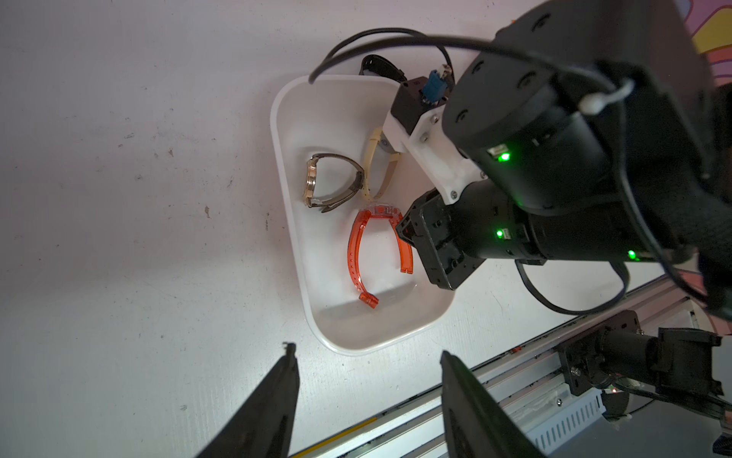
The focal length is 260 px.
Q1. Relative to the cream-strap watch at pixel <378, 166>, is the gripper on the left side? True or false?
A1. True

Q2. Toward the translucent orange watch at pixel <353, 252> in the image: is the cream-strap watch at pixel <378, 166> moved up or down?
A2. Down

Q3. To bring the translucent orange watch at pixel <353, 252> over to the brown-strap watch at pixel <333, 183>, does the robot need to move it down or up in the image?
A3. Up

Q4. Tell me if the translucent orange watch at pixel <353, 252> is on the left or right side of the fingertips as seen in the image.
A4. Left

